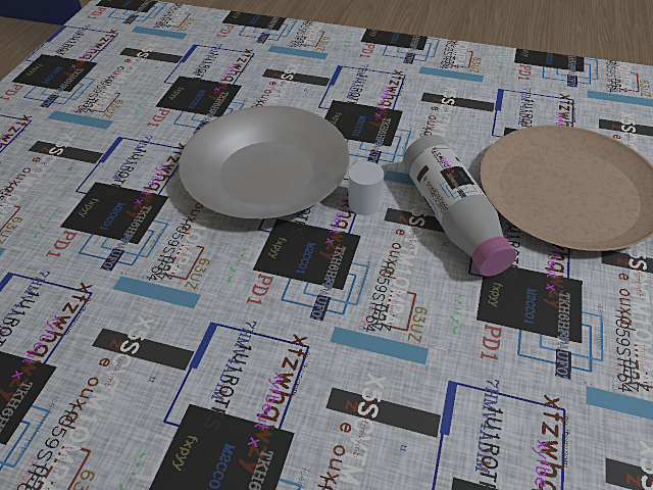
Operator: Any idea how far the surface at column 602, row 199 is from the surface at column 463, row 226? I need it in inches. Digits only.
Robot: 5.8
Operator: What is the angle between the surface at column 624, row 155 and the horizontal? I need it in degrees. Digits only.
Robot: 35
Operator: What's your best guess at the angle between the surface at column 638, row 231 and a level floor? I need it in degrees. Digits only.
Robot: 30
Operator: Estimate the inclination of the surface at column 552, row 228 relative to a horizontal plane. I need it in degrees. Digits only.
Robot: 0
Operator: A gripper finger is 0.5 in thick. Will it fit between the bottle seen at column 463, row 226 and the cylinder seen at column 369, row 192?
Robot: yes
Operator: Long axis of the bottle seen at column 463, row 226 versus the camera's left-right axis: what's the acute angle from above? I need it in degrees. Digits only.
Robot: 72
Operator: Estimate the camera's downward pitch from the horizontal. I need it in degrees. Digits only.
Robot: 49
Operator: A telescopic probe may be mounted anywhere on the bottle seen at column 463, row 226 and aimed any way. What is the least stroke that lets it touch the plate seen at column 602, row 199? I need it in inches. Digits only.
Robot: 0.4
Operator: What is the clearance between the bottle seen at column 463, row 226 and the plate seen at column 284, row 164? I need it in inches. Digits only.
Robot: 1.9
